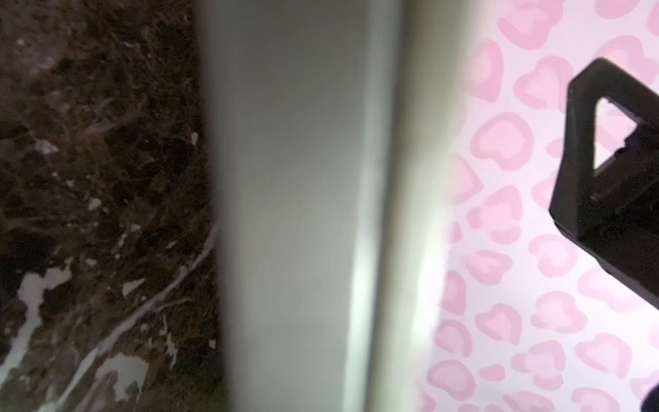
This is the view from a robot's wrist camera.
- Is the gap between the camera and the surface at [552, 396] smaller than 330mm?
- No
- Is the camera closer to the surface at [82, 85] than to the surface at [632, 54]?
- Yes
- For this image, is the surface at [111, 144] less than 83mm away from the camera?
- No
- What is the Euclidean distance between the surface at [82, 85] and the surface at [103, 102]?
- 7mm
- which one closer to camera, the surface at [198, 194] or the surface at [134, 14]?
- The surface at [134, 14]
